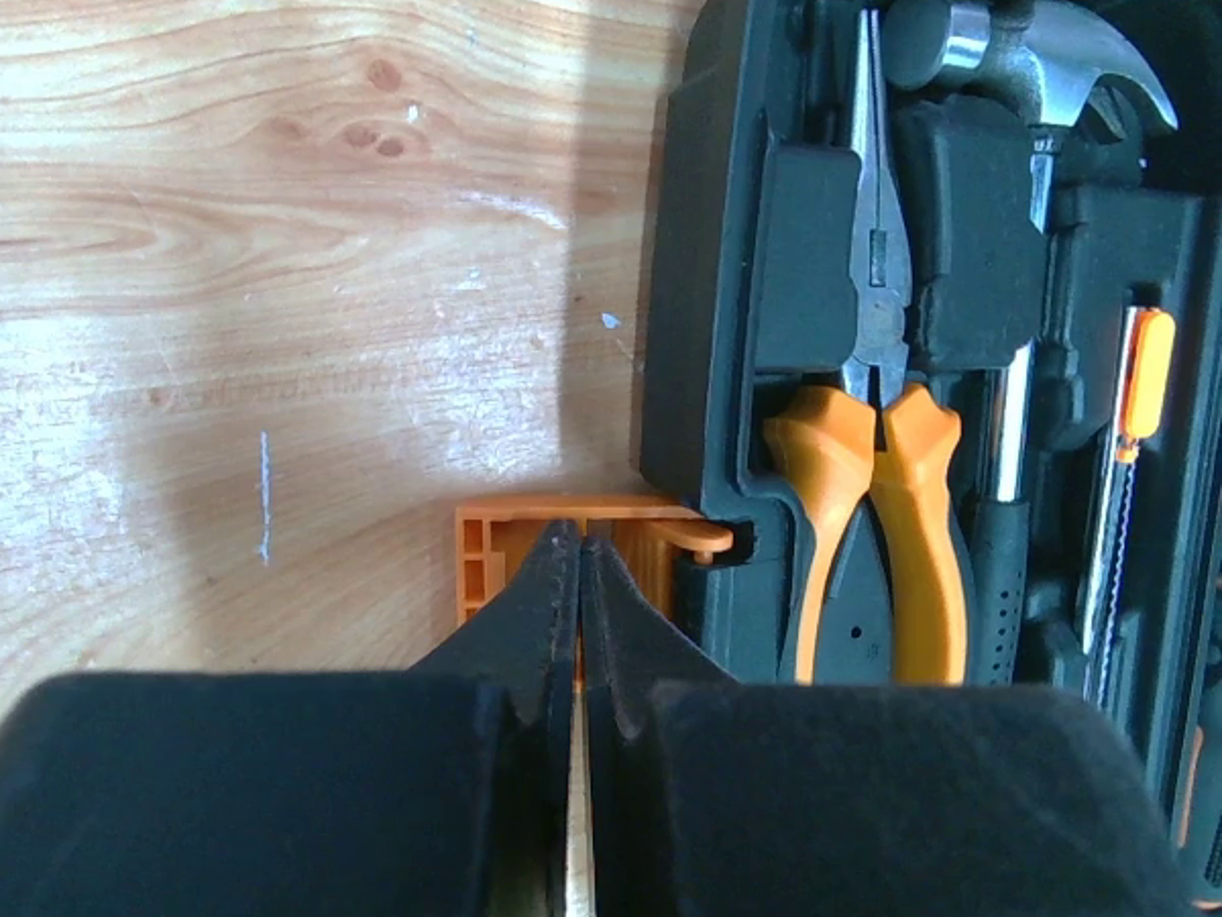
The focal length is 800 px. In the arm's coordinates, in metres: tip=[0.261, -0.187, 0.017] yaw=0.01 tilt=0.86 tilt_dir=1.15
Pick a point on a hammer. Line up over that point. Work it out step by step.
Hammer: at (1039, 54)
Where the gripper would land: (557, 537)
Error right in the image ≈ 0.091 m
Error up in the image ≈ 0.099 m
Image right, in the arm's axes = (cos(yaw), sin(yaw)) = (cos(0.01), sin(0.01)) = (1.000, 0.010)
Image up, in the arm's axes = (-sin(yaw), cos(yaw)) = (-0.010, 1.000)
Move = error right · image right + error up · image up = 0.091 · (1.000, 0.010) + 0.099 · (-0.010, 1.000) = (0.090, 0.100) m
Goal = tip + move = (0.261, -0.187) + (0.090, 0.100) = (0.351, -0.087) m
Distance to move = √(0.090² + 0.100²) = 0.135 m
Lined up already (within 0.02 m)? 0.135 ≥ 0.02, so no
